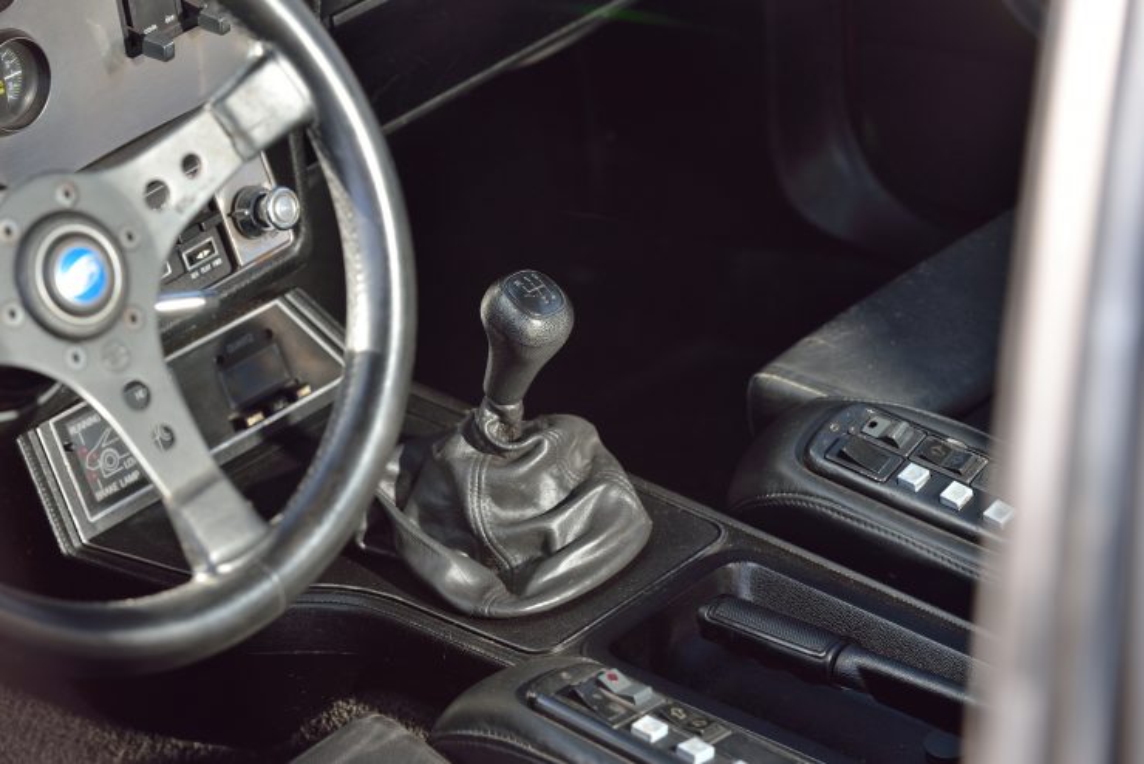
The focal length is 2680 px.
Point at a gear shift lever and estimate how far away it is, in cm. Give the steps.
Pixel: (514, 481)
Endpoints: (504, 617), (526, 271)
Apparent size = √((526 - 504)² + (617 - 271)²) = 347 px
True size ≈ 19.0 cm
Distance = focal length × true size / apparent size = 2680 × 19.0 / 347 = 146.7 cm
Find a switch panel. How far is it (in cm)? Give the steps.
Pixel: (911, 470)
Endpoints: (818, 430), (1011, 514)
Apparent size = √((1011 - 818)² + (514 - 430)²) = 210 px
True size ≈ 11.8 cm
Distance = focal length × true size / apparent size = 2680 × 11.8 / 210 = 150.6 cm
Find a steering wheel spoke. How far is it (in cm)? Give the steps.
Pixel: (170, 453)
Endpoints: (118, 342), (238, 559)
Apparent size = √((238 - 118)² + (559 - 342)²) = 248 px
True size ≈ 11.0 cm
Distance = focal length × true size / apparent size = 2680 × 11.0 / 248 = 118.9 cm
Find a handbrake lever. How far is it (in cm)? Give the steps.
Pixel: (832, 661)
Endpoints: (699, 608), (962, 710)
Apparent size = √((962 - 699)² + (710 - 608)²) = 282 px
True size ≈ 14.9 cm
Distance = focal length × true size / apparent size = 2680 × 14.9 / 282 = 141.6 cm
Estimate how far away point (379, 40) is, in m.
1.646
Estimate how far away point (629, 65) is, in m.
2.070
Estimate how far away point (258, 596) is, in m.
1.167
